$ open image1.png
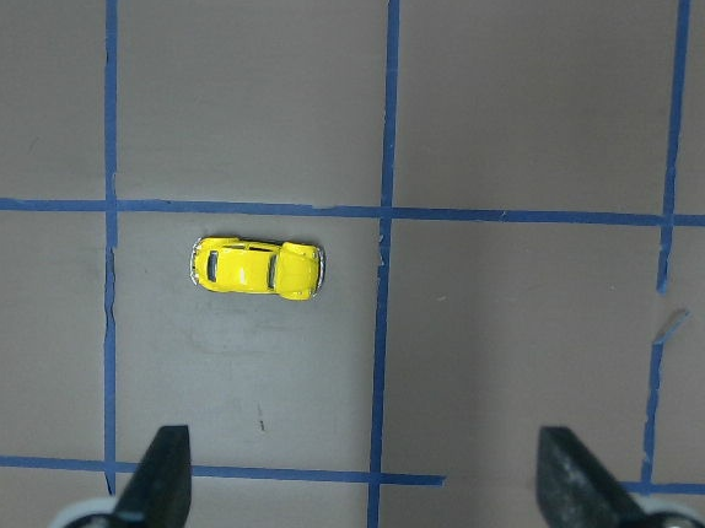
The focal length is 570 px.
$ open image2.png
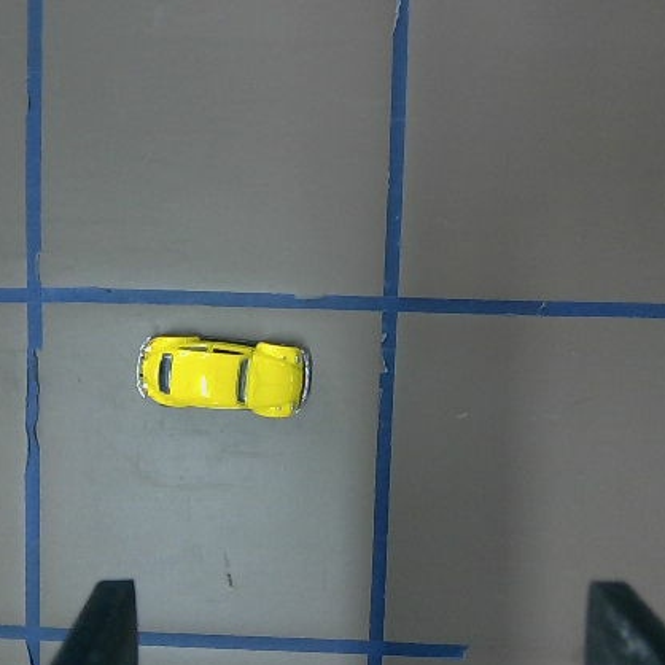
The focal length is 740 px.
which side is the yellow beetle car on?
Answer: Left
